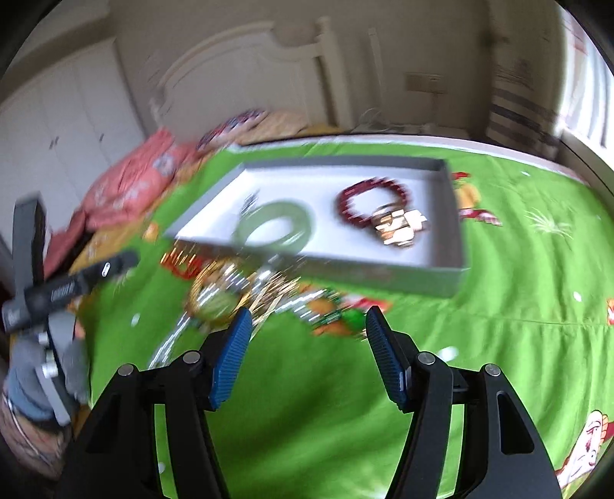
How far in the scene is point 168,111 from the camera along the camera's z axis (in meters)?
1.31

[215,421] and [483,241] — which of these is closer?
[215,421]

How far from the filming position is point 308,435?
0.340 feet

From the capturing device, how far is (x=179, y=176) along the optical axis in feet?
3.34

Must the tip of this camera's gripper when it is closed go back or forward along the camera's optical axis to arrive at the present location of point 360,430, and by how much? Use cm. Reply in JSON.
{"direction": "back", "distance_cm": 2.9}

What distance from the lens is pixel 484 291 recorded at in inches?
5.40

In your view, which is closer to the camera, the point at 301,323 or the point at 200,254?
the point at 301,323

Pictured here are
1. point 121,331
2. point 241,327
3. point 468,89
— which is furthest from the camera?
point 468,89

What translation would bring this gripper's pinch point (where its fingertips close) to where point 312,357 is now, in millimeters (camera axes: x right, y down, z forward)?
(1, 29, 11)

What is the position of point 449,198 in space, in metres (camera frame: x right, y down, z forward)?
(0.133, -0.053, 0.193)

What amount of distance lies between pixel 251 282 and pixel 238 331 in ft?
0.29

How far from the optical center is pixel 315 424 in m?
0.11

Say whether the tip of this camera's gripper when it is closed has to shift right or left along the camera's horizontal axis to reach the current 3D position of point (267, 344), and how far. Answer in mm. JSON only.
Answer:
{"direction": "left", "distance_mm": 30}

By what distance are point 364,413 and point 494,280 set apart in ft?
0.44

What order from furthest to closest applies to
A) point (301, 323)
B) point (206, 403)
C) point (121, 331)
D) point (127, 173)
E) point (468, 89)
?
point (127, 173), point (468, 89), point (121, 331), point (301, 323), point (206, 403)

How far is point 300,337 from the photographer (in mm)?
152

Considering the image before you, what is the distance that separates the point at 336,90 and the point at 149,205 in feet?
3.30

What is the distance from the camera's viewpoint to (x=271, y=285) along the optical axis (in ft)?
0.59

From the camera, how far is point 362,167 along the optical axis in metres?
0.28

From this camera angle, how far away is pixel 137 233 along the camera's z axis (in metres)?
0.34

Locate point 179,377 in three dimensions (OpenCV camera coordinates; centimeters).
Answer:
(-4.2, 4.0, 6.1)

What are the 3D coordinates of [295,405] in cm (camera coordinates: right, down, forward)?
(-0.8, 8.9, 11.8)

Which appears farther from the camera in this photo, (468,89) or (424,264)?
(468,89)

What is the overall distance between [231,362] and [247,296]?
0.321 feet

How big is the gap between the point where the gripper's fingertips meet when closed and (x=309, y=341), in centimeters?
2.9

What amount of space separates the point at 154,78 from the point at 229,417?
7.049 feet

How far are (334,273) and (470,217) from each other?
0.15 meters
